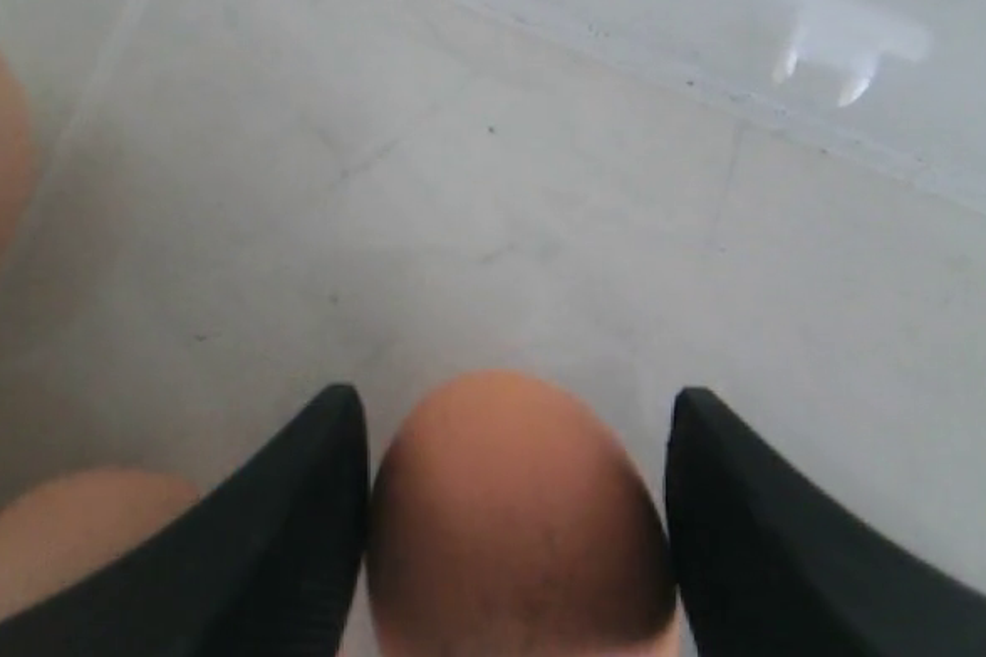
**Question:** the egg located at x=517, y=522 less than 0.7 cm from the end effector fingertips
Return JSON.
**Answer:** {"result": false}

